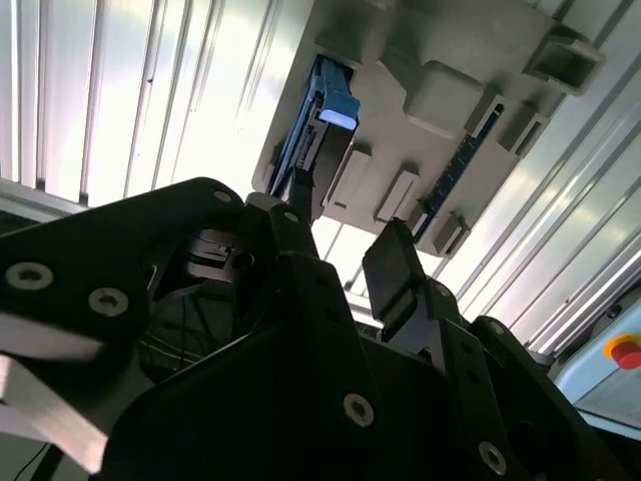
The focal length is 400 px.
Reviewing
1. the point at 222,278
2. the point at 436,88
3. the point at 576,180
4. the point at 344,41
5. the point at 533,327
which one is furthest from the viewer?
the point at 533,327

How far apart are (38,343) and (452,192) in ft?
1.05

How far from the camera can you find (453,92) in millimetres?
184

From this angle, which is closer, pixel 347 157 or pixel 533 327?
pixel 347 157

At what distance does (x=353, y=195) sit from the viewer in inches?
14.28

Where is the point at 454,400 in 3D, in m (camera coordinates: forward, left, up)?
(0.076, -0.026, -0.031)

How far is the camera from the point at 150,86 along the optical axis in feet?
1.07

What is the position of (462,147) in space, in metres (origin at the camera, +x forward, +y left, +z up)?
(0.335, -0.121, 0.077)

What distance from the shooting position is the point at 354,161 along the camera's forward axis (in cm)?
33.9

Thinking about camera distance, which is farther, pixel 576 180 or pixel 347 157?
pixel 576 180

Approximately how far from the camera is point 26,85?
32.6 cm

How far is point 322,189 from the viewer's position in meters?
0.20

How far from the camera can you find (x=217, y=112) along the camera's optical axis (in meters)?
0.34

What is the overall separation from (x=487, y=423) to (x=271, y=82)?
1.003ft

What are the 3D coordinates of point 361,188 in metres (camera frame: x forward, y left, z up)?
(0.360, -0.038, 0.045)

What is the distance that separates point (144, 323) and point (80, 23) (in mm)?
334

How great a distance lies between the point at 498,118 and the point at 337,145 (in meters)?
0.18

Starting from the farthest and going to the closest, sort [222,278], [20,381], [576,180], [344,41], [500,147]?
1. [576,180]
2. [500,147]
3. [344,41]
4. [222,278]
5. [20,381]

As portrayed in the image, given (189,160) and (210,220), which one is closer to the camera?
(210,220)

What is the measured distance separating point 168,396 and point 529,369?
8.8cm

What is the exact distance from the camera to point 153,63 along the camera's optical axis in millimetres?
317

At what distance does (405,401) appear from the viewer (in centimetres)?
7.7
